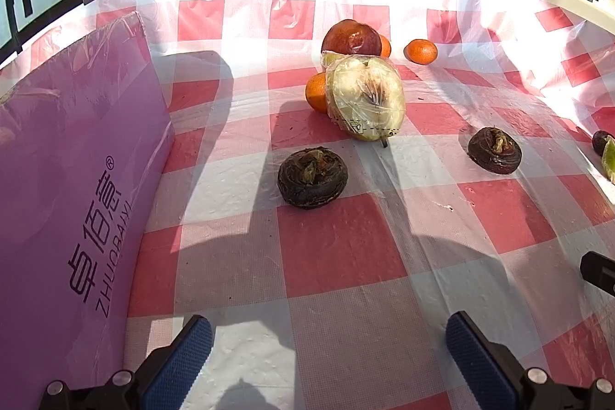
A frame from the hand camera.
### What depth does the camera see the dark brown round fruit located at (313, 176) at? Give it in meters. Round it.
The depth is 0.14m.

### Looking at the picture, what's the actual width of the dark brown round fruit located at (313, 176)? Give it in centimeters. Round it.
About 4cm across.

